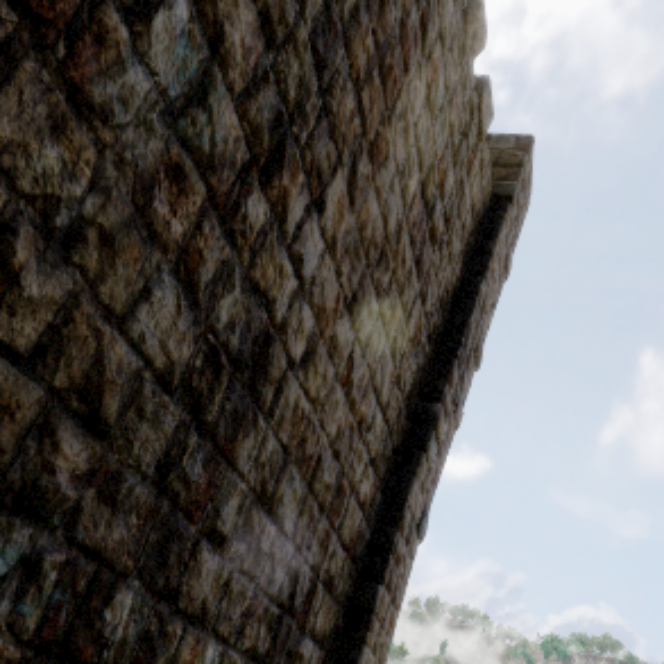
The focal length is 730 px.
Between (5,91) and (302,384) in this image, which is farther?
(302,384)

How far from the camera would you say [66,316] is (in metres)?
3.08

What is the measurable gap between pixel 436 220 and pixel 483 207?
2.26 metres

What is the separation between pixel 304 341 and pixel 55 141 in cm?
281

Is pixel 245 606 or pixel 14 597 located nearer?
pixel 14 597

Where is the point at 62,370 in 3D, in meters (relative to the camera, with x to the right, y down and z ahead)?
(-1.15, 0.18, 3.09)

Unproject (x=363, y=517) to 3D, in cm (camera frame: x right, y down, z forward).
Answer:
(34, 200, 755)

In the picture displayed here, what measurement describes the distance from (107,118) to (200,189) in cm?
78

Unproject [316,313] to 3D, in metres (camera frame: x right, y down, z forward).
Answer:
(-0.12, -0.11, 5.58)

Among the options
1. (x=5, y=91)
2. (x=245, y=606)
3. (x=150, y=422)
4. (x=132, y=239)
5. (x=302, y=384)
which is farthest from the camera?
(x=302, y=384)

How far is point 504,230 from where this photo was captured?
408 inches

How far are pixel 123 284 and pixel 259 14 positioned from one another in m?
1.76

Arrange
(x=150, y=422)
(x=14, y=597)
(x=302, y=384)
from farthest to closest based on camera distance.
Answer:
(x=302, y=384) → (x=150, y=422) → (x=14, y=597)

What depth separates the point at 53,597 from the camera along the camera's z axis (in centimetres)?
317

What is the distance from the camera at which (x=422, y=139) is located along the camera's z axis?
23.9 feet

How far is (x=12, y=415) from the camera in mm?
2859

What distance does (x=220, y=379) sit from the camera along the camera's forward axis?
171 inches

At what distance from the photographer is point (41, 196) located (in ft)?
9.41

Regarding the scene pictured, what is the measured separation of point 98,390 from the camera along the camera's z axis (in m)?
3.33

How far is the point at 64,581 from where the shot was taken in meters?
3.23

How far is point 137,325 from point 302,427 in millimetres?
2342

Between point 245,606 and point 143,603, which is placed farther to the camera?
point 245,606

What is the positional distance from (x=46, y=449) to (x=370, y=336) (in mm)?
4104
